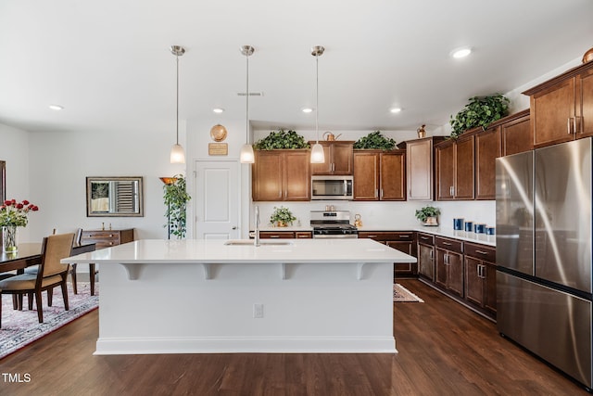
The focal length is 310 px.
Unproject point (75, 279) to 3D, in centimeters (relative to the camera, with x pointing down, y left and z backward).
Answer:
(115, 312, -431)

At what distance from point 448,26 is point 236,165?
11.7 ft

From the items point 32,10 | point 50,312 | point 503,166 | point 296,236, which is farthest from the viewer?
point 296,236

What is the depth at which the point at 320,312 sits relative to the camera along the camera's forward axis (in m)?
2.72

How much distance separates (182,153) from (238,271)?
1.27 meters

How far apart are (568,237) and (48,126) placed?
288 inches

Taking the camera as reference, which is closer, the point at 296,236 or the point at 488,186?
the point at 488,186

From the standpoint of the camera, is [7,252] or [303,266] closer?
[303,266]

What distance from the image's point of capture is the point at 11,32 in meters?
2.45

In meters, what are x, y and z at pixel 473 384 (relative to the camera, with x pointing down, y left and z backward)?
(1.36, -1.30, -2.24)

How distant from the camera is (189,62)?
2982mm

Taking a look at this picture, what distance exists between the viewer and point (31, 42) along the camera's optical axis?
8.50 feet

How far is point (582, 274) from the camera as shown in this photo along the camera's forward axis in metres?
2.16

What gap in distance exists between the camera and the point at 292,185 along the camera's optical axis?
540 centimetres

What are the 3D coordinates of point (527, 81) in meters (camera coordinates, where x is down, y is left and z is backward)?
(-1.34, -2.65, -3.50)

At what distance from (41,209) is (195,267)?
4987 mm

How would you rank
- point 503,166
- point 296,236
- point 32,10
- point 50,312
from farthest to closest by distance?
point 296,236 → point 50,312 → point 503,166 → point 32,10

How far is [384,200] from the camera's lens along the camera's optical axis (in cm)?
551

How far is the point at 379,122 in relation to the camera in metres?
5.30

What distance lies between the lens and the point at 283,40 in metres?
2.58

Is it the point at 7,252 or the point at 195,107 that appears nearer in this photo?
the point at 7,252

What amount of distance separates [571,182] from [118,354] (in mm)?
3869

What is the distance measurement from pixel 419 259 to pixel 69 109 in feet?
19.4
